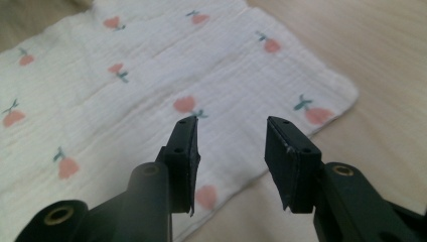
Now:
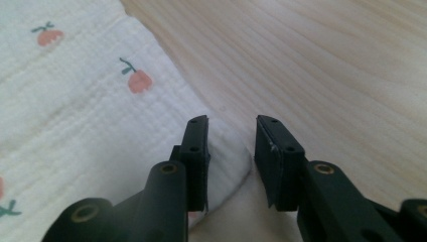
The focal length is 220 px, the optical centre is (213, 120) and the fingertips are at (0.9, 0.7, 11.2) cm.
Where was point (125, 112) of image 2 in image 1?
[265, 63]
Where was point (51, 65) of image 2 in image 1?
[203, 36]
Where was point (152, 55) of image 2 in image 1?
[278, 30]
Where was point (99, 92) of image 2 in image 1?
[244, 51]
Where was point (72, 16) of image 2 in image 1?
[209, 7]
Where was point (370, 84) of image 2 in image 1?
out of view
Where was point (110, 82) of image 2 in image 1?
[251, 45]
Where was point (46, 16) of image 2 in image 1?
[190, 7]
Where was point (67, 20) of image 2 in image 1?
[208, 9]
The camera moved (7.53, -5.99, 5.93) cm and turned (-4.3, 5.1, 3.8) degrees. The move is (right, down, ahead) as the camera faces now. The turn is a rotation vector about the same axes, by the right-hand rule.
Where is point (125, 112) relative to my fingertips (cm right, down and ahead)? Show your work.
Match in image 1: (265, 63)
Lens distortion: small
Without the rotation = (265, 63) rotated by (4.3, -5.1, -3.8) degrees = (241, 43)
Parallax in x = 241 - 125 = 116 px
Pixels from centre = 241 - 213 = 28 px
Depth = (focal length * move right - pixels from centre * move ahead) / parallax = (220 * 7.53 - 28 * 5.93) / 116 = (1656.6 - 166.04) / 116 = 1490.56 / 116 = 12.8 cm
Right of the camera = (x - centre x) * depth / focal length = (125 - 213) * 12.8 / 220 = -5.1 cm
Down from the camera = (y - centre y) * depth / focal length = (112 - 120) * 12.8 / 220 = -0.5 cm
Offset = (right, down, depth) - fingertips = (-5.1, -0.5, 12.8) - (0.9, 0.7, 11.2) = (-6.0, -1.2, 1.6) cm
Between the fingers? no
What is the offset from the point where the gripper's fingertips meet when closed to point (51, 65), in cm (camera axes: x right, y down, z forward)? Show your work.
Match in image 1: (203, 36)
Lens distortion: small
Without the rotation = (203, 36) rotated by (4.3, -5.1, -3.8) degrees = (176, 17)
Parallax in x = 176 - 51 = 125 px
Pixels from centre = 176 - 213 = -37 px
Depth = (focal length * move right - pixels from centre * move ahead) / parallax = (220 * 7.53 - (-37) * 5.93) / 125 = (1656.6 - (-219.41)) / 125 = 1876.01 / 125 = 15.0 cm
Right of the camera = (x - centre x) * depth / focal length = (51 - 213) * 15.0 / 220 = -11.0 cm
Down from the camera = (y - centre y) * depth / focal length = (65 - 120) * 15.0 / 220 = -3.8 cm
Offset = (right, down, depth) - fingertips = (-11.0, -3.8, 15.0) - (0.9, 0.7, 11.2) = (-11.9, -4.5, 3.8) cm
Between the fingers? no
